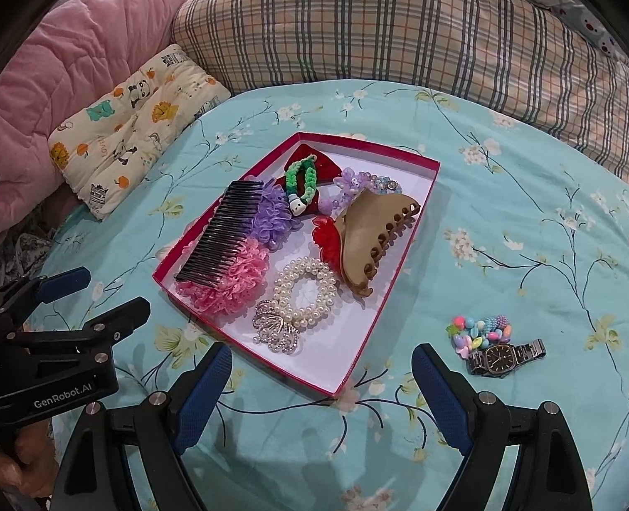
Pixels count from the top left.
Relative to the camera, the spot at <361, 166> sits at a depth of 32 centimetres.
The distance between the lens and the spot at <466, 261> is 23 centimetres.
The camera sees the spot at <269, 347> at a depth of 19 centimetres.
Relative to the camera, the spot at <353, 105> sits at a depth of 39 centimetres.
Between the spot at <334, 457> and the spot at <495, 247>, the lens is nearest to the spot at <334, 457>.
